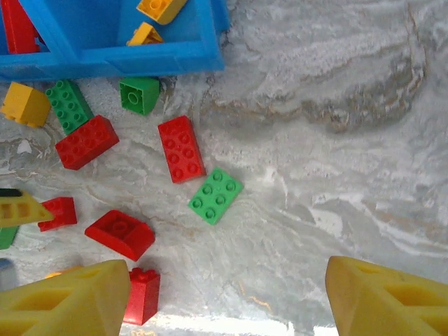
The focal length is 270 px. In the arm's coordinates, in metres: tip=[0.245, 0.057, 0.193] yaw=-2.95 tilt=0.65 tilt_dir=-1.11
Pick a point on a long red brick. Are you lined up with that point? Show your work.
Long red brick: at (180, 148)
Going straight down, the gripper lands at: (264, 236)
Offset right in the image ≈ -0.079 m
Offset up in the image ≈ 0.089 m
Image right, in the arm's axes = (cos(yaw), sin(yaw)) = (cos(-2.95), sin(-2.95)) = (-0.982, -0.190)
Image up, in the arm's axes = (-sin(yaw), cos(yaw)) = (0.190, -0.982)
Move = offset right * image right + offset up * image up = -0.079 * (-0.982, -0.190) + 0.089 * (0.190, -0.982) = (0.094, -0.072) m
Goal = tip + move = (0.245, 0.057) + (0.094, -0.072) = (0.339, -0.015) m
Length of the move = sqrt(0.094^2 + (-0.072)^2) = 0.118 m
Lined up (within 0.02 m)? 0.118 >= 0.02, so no
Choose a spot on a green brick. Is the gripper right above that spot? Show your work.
Green brick: at (215, 195)
Going straight down, the gripper lands at: (264, 236)
Offset right in the image ≈ -0.043 m
Offset up in the image ≈ 0.040 m
Image right, in the arm's axes = (cos(yaw), sin(yaw)) = (cos(-2.95), sin(-2.95)) = (-0.982, -0.190)
Image up, in the arm's axes = (-sin(yaw), cos(yaw)) = (0.190, -0.982)
Move = offset right * image right + offset up * image up = -0.043 * (-0.982, -0.190) + 0.040 * (0.190, -0.982) = (0.050, -0.031) m
Goal = tip + move = (0.245, 0.057) + (0.050, -0.031) = (0.295, 0.026) m
Length of the move = sqrt(0.050^2 + (-0.031)^2) = 0.059 m
Lined up (within 0.02 m)? 0.059 >= 0.02, so no
